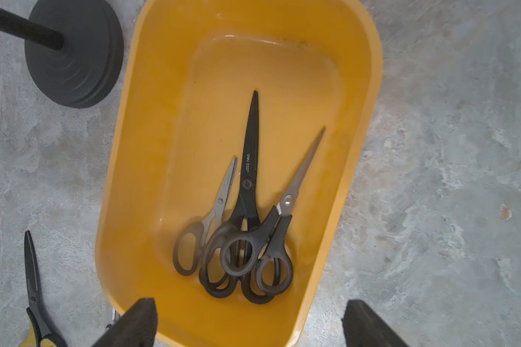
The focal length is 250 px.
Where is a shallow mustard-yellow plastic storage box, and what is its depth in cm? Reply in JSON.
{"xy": [236, 31], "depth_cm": 21.8}
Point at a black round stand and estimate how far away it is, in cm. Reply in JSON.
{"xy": [71, 31], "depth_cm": 24.7}
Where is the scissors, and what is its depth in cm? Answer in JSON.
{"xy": [44, 338], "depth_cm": 29.7}
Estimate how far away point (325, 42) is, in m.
0.192
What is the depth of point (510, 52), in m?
0.179
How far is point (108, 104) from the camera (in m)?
0.268
